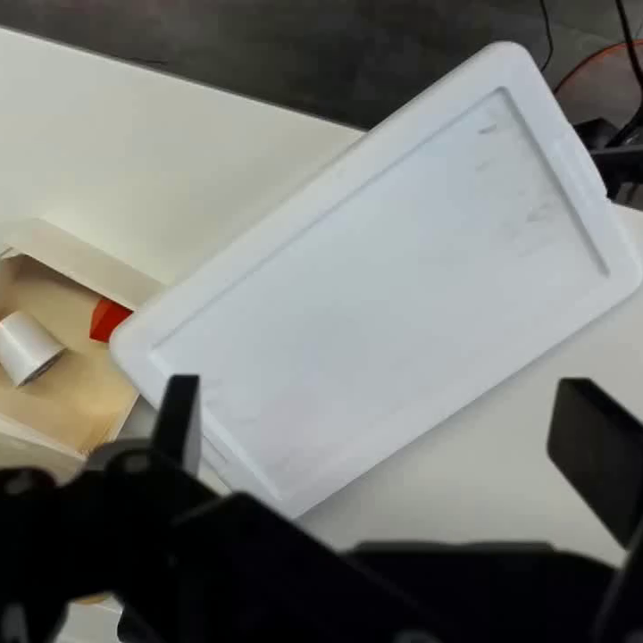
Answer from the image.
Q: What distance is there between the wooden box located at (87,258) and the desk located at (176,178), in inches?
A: About 3.5 in apart.
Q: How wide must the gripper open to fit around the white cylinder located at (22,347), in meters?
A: Best guess: 0.040 m.
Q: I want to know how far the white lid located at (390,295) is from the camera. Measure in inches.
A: 17.6 in or so.
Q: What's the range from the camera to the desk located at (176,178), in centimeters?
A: Looks like 47.6 cm.
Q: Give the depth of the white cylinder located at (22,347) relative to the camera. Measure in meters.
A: Estimated at 0.477 m.
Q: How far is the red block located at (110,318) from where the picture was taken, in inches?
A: The camera is 18.9 in from the red block located at (110,318).
